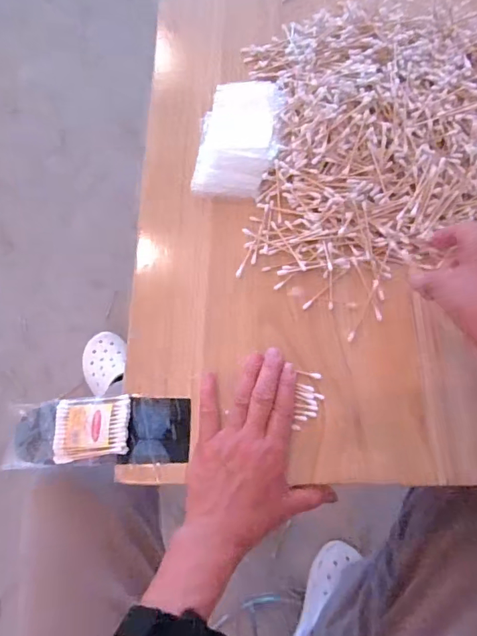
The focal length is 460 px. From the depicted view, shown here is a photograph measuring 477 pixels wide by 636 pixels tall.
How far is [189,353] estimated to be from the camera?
0.460 meters

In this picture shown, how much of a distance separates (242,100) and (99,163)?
0.800 m

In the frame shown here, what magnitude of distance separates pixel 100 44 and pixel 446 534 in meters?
1.476

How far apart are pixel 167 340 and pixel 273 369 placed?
0.367 feet

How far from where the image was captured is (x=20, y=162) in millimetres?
1227

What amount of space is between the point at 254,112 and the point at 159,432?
1.259ft

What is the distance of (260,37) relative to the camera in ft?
2.021

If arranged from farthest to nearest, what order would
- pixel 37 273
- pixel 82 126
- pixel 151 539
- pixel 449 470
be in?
pixel 82 126 > pixel 37 273 > pixel 151 539 > pixel 449 470

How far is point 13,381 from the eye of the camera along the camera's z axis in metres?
0.997

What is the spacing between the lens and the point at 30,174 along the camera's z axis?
1217mm

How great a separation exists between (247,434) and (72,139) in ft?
3.757

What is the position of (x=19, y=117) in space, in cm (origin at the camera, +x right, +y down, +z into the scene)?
(-61.5, -56.4, 128.3)

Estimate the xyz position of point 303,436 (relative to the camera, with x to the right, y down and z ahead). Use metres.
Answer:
(0.060, 0.110, 0.426)

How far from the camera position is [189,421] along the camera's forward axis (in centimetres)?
43.9

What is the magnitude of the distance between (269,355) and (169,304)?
4.55 inches

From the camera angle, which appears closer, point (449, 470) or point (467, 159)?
point (449, 470)

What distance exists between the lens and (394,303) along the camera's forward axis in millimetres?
475

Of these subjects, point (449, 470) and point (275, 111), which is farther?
point (275, 111)

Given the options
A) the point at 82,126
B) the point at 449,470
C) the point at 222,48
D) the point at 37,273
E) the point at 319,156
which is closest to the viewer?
the point at 449,470

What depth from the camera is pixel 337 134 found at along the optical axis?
507 millimetres

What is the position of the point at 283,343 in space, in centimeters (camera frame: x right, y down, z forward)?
(4.6, 2.6, 46.5)

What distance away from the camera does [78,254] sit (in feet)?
3.550

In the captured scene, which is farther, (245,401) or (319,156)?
(319,156)
